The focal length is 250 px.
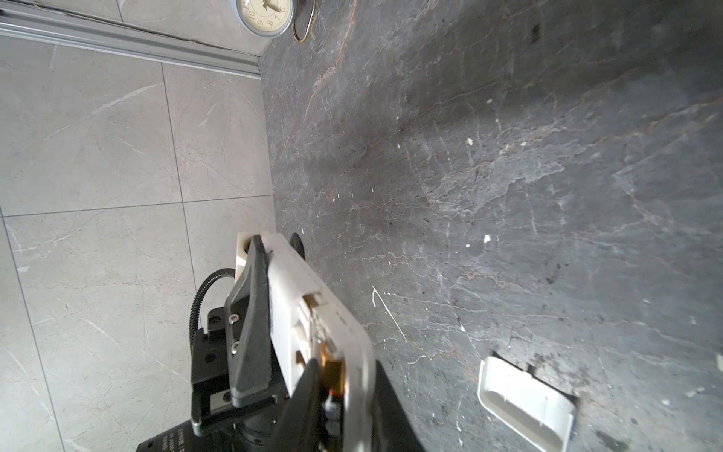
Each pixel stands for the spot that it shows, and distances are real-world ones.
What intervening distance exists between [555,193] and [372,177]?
0.170 meters

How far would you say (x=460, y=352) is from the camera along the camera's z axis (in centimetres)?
22.2

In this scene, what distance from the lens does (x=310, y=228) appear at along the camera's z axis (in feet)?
1.442

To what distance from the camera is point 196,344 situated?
0.565 feet

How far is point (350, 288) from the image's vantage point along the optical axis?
0.358 m

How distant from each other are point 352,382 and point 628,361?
166 millimetres

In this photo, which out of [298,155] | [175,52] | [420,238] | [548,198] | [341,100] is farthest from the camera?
[175,52]

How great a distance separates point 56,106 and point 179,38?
0.240 meters

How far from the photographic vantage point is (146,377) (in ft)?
1.789

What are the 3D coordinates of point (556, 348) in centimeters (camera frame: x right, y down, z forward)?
(13.6, 7.3, 16.2)

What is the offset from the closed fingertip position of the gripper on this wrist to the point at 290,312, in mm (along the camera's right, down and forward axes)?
(-21, -19, 6)

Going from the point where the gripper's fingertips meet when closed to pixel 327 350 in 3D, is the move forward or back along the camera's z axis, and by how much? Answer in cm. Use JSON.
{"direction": "back", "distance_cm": 1.8}

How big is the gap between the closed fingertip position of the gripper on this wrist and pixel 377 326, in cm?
23.5

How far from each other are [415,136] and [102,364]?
696mm

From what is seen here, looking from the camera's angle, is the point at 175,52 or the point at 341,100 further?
the point at 175,52

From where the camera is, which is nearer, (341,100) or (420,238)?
(420,238)

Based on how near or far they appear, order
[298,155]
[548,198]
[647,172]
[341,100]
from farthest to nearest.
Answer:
[298,155]
[341,100]
[548,198]
[647,172]

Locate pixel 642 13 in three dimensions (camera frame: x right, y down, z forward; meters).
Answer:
(0.137, -0.092, 0.117)

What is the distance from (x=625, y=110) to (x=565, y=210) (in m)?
0.051

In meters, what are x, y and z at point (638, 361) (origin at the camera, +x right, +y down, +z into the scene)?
(0.154, 0.066, 0.133)

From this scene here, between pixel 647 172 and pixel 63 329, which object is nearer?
pixel 647 172

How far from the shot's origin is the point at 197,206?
0.570 m

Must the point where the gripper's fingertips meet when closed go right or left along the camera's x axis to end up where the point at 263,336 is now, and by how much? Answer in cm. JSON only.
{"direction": "left", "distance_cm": 4.5}

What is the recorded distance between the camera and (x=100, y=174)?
0.477m

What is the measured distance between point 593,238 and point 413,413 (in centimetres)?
24.5

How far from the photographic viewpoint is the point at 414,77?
0.732ft

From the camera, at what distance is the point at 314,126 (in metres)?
0.379
